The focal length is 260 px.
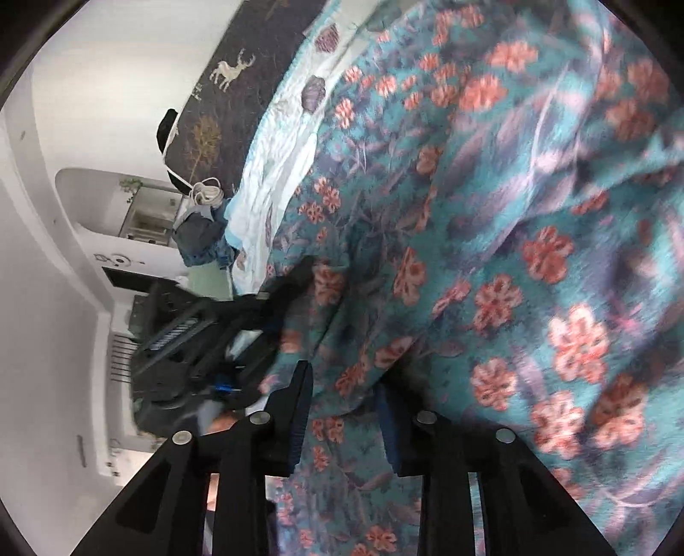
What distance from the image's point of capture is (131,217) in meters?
2.565

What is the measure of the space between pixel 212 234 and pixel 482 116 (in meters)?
1.105

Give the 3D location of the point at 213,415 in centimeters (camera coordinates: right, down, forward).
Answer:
(-7.8, 6.9, 13.4)

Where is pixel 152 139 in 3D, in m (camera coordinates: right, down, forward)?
(-1.095, -0.929, 1.002)

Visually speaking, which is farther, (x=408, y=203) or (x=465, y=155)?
(x=408, y=203)

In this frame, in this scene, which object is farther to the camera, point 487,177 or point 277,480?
point 277,480

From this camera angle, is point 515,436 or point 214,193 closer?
point 515,436

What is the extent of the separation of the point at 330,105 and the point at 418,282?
19.9 cm

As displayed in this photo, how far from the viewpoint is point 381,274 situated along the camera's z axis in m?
0.115

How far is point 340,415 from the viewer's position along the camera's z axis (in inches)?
4.61

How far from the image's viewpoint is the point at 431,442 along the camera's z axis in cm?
6.5

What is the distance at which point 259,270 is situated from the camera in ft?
2.052

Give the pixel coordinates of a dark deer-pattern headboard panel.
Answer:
(222, 86)

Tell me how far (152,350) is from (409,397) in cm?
13.7

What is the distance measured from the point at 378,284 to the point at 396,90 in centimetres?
12.5

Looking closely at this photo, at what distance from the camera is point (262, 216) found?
1.896ft

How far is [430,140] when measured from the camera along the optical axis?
3.92 inches

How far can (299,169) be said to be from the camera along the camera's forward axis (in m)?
0.244
